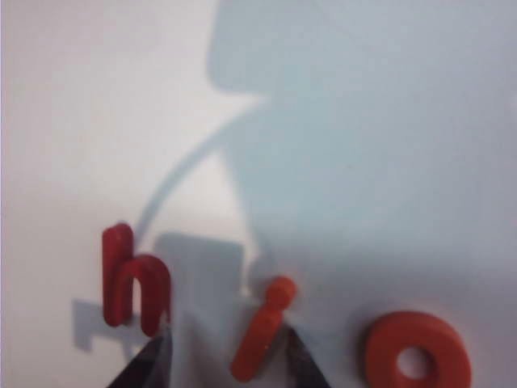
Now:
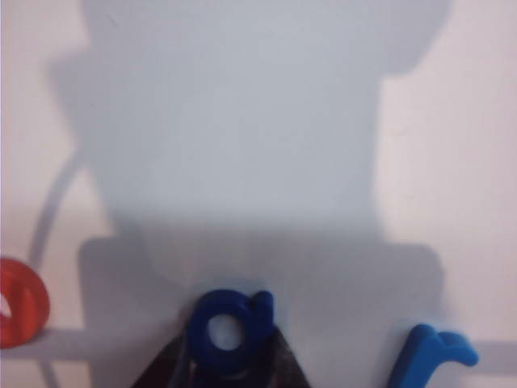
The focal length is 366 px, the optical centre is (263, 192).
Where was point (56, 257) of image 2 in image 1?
[484, 317]
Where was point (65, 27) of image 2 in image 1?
out of view
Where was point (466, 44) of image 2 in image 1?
out of view
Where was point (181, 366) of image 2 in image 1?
on the gripper
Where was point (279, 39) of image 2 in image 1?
out of view
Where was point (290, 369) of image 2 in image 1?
on the gripper
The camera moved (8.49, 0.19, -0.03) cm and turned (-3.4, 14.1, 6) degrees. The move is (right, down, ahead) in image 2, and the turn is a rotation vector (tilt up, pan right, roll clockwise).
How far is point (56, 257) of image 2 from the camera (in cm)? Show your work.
Same point in image 1: (484, 317)
Lens distortion: small
Without the rotation = (484, 317) rotated by (3.4, -14.1, -6) degrees = (382, 265)
Disparity in x = 382 − 56 = 326 px
Pixels from centre = 382 − 263 = 119 px
Depth = (focal length × move right − pixels from centre × move ahead) ÷ disparity = (366 × 8.49 − 119 × (-0.03)) ÷ 326 = (3107.34 − (-3.57)) ÷ 326 = 3110.91 ÷ 326 = 9.5 cm
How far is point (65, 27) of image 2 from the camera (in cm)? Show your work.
Same point in image 1: out of view, so can't triangulate
Depth by eye ≈ 8.3 cm
